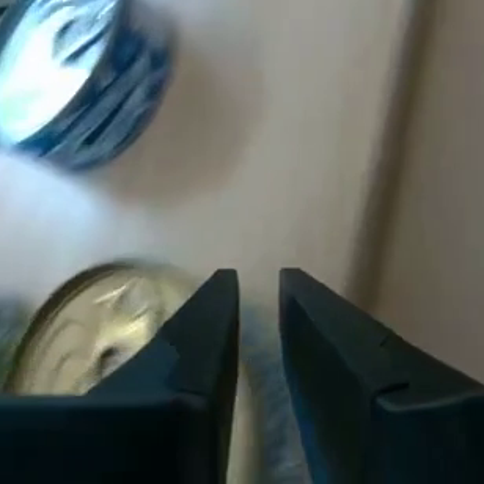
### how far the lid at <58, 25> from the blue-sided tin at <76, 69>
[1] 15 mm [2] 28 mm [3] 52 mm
2

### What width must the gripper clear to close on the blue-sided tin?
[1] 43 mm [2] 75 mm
2

